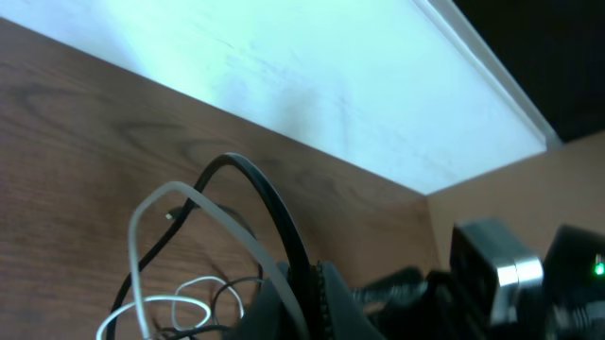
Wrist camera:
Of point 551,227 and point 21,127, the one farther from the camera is point 551,227.
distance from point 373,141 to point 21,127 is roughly 23.9 in
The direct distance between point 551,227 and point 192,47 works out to 34.5 in.
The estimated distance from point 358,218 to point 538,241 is 17.7 in.
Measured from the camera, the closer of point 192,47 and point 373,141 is point 192,47.
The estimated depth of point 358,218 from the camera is 29.0 in.
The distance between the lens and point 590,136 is 28.6 in.
